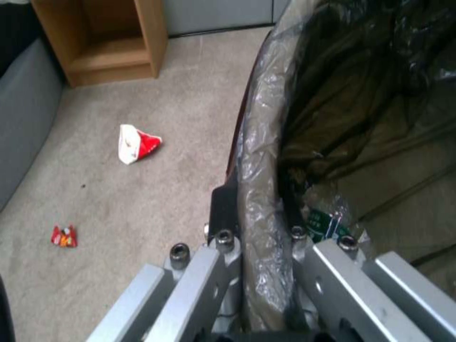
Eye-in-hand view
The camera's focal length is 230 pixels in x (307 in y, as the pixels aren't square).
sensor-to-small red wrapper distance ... 66 cm
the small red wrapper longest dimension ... 7 cm
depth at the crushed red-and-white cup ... 80 cm
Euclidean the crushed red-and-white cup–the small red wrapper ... 30 cm
